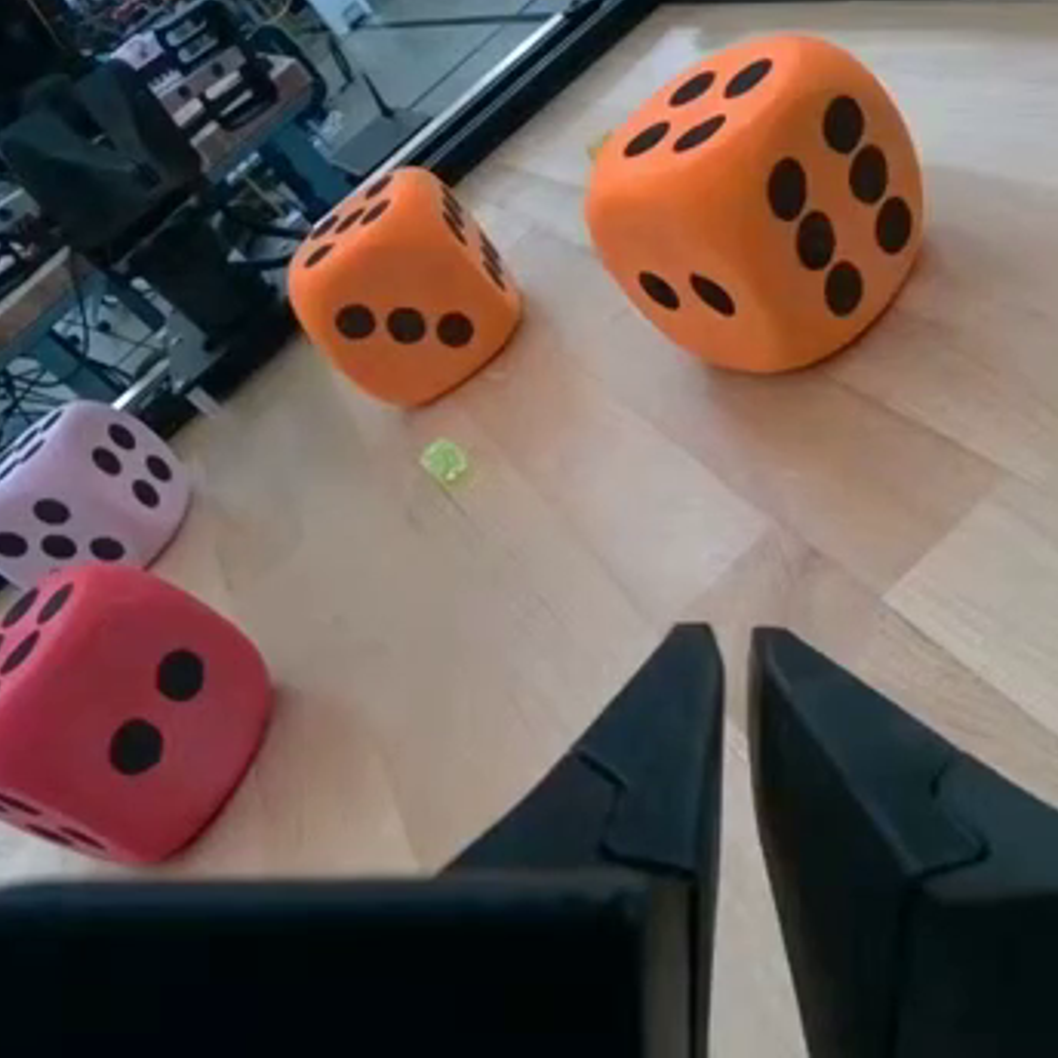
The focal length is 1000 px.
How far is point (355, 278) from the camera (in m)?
0.43
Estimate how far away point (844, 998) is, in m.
0.07
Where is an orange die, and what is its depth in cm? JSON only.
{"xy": [758, 186], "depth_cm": 28.2}
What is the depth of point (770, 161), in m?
0.28
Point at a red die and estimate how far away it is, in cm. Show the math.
Location: (103, 705)
Edge pixels: (39, 833), (164, 583)
Size in the image = sqrt((164 - 39)^2 + (833 - 583)^2) = 280 px
Physical size: about 9.0 cm
Depth = focal length * physical size / size in the image = 1000 * 9.0 / 280 = 32.1 cm
